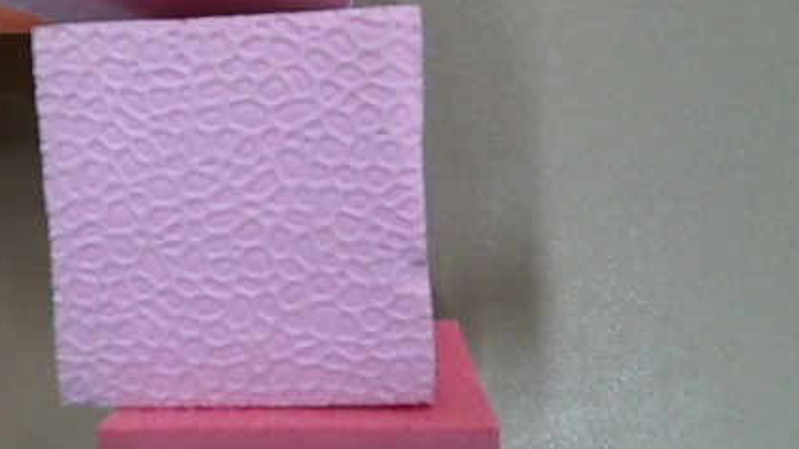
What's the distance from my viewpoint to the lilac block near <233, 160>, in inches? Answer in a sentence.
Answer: From the viewpoint of this photo, the lilac block near <233, 160> is 4.2 inches away.
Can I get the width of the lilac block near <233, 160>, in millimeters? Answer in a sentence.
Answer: The lilac block near <233, 160> is approximately 56 millimeters in width.
